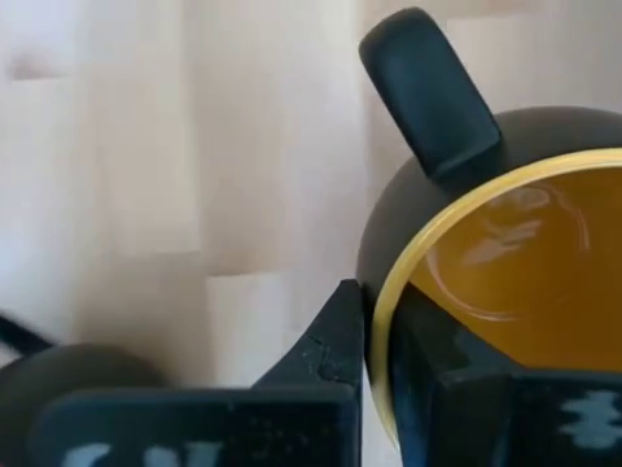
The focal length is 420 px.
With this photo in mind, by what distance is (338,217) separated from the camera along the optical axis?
22.6 centimetres

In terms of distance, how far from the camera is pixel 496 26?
0.714 feet

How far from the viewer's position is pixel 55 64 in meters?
0.231

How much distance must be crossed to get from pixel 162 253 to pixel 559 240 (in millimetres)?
189

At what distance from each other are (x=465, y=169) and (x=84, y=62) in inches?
8.95

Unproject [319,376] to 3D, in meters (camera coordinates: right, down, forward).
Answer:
(0.001, 0.021, 0.062)

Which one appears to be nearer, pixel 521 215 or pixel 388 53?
pixel 388 53

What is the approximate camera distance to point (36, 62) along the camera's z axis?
232 mm

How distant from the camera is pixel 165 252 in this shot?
9.11 inches

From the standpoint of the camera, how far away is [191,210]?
23.0cm

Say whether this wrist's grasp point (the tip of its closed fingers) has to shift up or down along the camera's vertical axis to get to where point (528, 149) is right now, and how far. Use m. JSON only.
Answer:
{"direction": "up", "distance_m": 0.034}

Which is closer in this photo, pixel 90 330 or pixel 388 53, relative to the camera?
pixel 388 53

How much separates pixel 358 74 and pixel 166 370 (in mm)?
191

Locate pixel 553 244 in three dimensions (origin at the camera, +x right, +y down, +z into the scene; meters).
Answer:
(0.079, 0.004, 0.135)

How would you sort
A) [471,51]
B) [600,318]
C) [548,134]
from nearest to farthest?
[548,134], [600,318], [471,51]

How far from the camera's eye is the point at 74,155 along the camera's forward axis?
232mm

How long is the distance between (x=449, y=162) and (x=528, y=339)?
0.082 metres

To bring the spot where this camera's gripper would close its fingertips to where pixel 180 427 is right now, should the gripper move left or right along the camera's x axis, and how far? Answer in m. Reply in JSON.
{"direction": "left", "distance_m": 0.025}

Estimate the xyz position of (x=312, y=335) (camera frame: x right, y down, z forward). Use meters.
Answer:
(0.000, 0.018, 0.077)

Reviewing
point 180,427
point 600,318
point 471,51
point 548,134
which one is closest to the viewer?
point 180,427

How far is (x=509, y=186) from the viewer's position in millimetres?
73

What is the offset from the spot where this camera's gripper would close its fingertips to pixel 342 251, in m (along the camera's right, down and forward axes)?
(0.003, -0.009, 0.117)

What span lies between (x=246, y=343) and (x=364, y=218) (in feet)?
0.305

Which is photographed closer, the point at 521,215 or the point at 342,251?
the point at 521,215

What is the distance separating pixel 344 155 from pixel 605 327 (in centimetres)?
14.1

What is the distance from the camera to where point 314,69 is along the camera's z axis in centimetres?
22.4

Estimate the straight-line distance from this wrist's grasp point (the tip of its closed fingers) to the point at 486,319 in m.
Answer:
0.057
